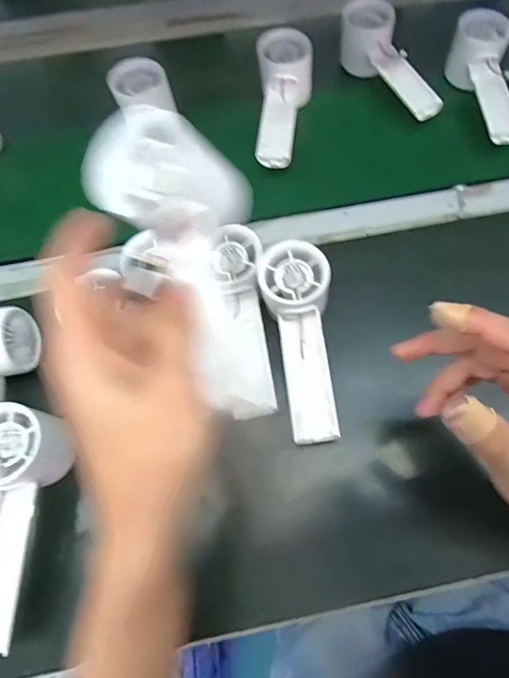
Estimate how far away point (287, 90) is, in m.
0.420
